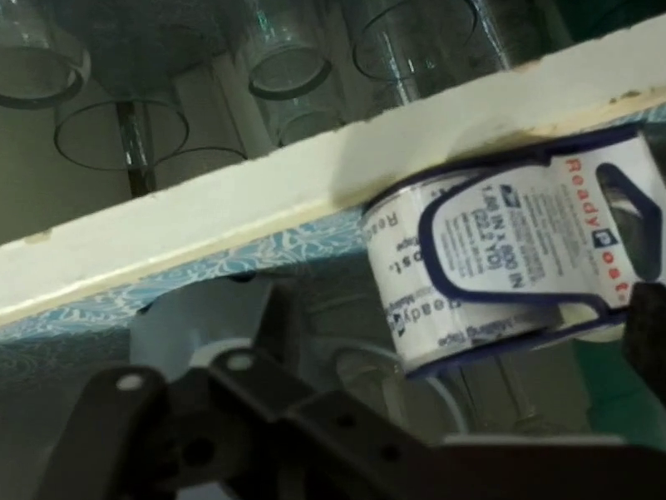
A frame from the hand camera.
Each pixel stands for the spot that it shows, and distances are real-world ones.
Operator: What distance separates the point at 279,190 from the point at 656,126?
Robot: 12.1 centimeters
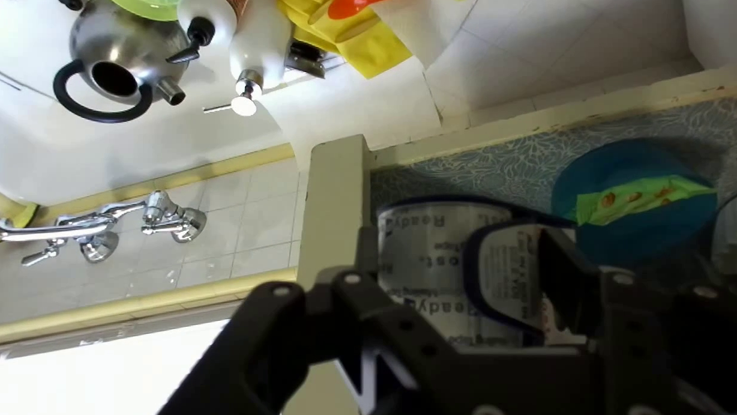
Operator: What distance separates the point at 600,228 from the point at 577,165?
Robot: 5.8 centimeters
